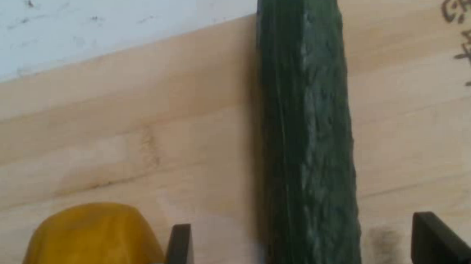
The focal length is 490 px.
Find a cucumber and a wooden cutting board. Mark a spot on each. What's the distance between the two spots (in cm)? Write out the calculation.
Cucumber: at (309, 174), depth ≈ 19.1 cm
Wooden cutting board: at (144, 127), depth ≈ 24.6 cm
Difference across the image ≈ 7.4 cm
Depth difference = 24.6 − 19.1 = 5.5 cm
Straight-line distance = √(difference across the image² + depth difference²) = √(7.4² + 5.5²) = 9.2 cm
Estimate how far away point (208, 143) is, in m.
0.239
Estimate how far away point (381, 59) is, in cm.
23.7
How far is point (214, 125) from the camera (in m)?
0.240
